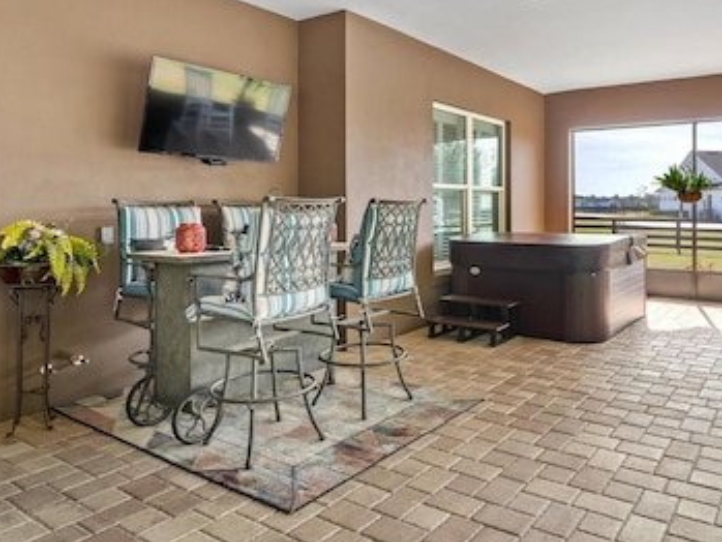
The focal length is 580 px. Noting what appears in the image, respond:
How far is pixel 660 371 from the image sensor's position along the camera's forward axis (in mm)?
3922

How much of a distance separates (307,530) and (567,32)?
4.66 metres

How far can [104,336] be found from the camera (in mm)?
4144

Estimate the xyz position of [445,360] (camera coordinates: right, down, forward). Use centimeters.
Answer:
(68, 68, 449)

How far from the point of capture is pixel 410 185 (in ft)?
18.2

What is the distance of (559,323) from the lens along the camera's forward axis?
489 cm

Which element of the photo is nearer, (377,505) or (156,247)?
(377,505)

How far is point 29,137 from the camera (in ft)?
12.2

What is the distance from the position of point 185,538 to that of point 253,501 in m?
0.30

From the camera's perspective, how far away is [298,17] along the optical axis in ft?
16.5

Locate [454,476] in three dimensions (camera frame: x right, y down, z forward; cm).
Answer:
(44, 91, 266)

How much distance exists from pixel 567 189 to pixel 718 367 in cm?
433

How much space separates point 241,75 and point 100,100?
1.07m

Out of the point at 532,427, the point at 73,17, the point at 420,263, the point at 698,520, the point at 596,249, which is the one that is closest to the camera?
the point at 698,520

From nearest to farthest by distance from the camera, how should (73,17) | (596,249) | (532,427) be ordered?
(532,427) < (73,17) < (596,249)

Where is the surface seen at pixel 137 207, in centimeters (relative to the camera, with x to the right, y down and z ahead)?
(-137, -43, 398)

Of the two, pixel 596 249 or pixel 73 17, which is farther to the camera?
pixel 596 249

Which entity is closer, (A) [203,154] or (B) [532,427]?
(B) [532,427]

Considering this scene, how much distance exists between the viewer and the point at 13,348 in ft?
12.4

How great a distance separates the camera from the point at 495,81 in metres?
6.72

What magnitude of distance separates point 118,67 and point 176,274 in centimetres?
159

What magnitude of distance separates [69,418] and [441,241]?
3.61m

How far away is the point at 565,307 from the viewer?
15.9ft
